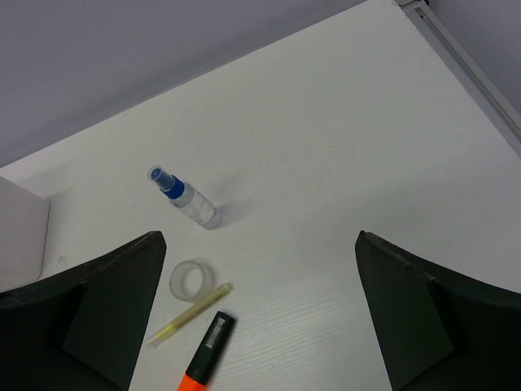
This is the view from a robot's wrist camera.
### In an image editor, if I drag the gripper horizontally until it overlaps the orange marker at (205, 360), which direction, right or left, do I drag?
left

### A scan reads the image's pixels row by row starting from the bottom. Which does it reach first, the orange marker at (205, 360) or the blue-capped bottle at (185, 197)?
the orange marker

